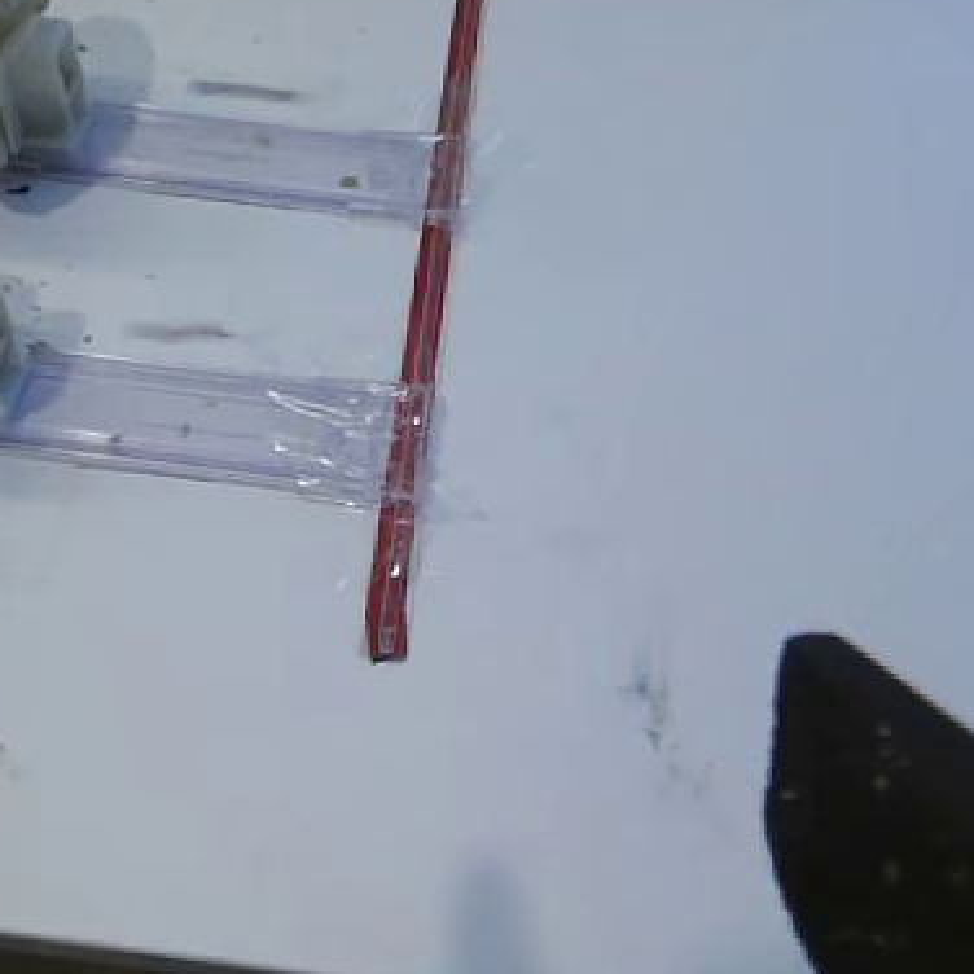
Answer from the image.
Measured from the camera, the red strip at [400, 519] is 36 cm away.
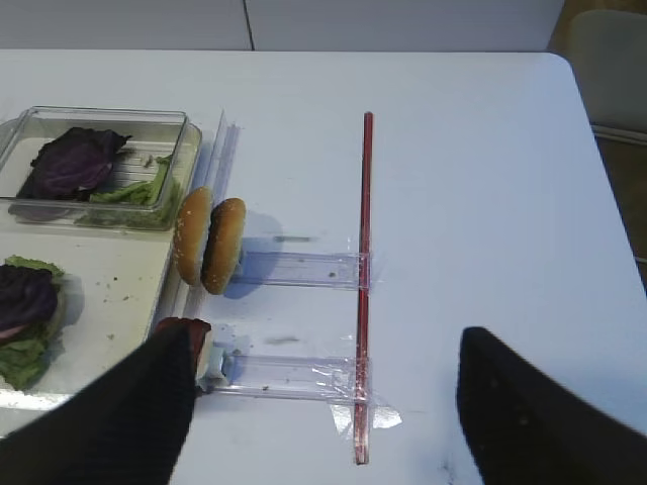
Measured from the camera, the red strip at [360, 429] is 42 cm away.
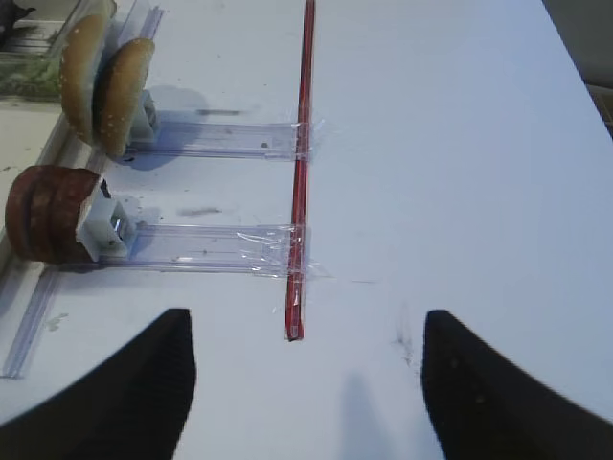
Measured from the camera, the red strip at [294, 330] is 30 cm away.
